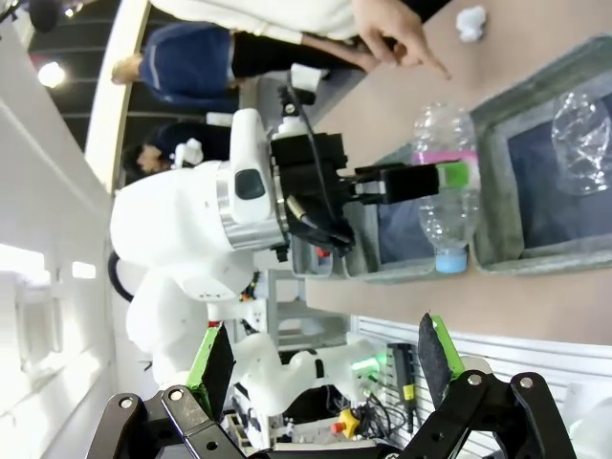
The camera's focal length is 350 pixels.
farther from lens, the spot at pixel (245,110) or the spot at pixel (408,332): spot at pixel (408,332)
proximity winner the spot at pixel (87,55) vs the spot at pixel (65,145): spot at pixel (65,145)
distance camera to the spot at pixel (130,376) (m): 5.21
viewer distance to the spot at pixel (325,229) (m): 0.28
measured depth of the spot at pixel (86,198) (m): 4.28
